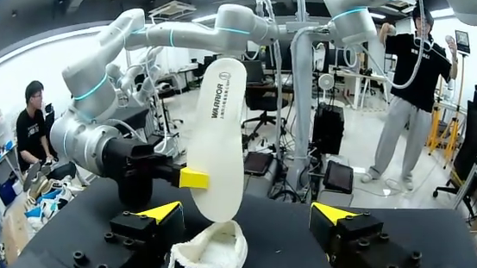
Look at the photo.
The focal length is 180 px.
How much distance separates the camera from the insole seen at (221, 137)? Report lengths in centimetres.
25 cm
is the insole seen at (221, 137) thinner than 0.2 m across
yes
